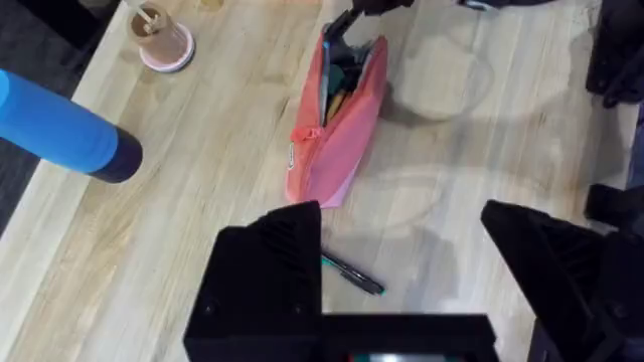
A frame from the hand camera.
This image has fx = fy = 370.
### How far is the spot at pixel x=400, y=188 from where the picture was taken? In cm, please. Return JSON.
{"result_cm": 47.8}

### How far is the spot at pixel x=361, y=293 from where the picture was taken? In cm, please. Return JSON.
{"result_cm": 45.2}

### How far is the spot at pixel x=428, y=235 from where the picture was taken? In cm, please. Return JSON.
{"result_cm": 46.1}

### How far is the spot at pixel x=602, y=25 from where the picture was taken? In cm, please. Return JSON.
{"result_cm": 49.5}

